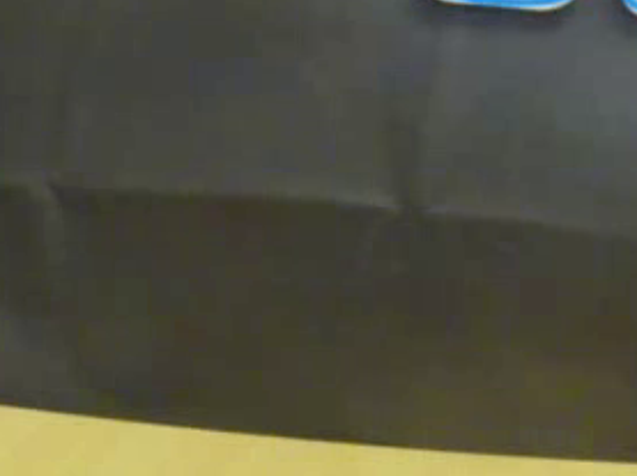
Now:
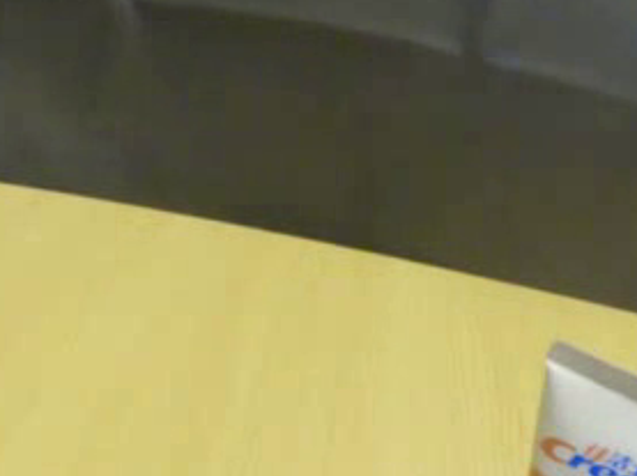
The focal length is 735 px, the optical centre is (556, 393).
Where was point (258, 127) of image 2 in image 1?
[202, 313]
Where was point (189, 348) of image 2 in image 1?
out of view
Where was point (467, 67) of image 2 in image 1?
[409, 219]
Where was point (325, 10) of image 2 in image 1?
[246, 177]
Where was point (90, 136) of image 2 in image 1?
[35, 338]
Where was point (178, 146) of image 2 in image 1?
[124, 341]
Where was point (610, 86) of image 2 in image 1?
[568, 215]
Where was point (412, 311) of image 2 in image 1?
out of view
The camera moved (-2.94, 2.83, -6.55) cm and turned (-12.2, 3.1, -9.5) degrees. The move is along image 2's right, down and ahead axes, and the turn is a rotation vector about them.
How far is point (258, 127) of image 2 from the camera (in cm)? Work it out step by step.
In image 1: (202, 313)
Lens distortion: too large to triangulate
Estimated depth ≈ 54.0 cm
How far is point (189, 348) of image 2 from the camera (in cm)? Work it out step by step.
In image 1: out of view, so can't triangulate
Estimated depth ≈ 40.6 cm
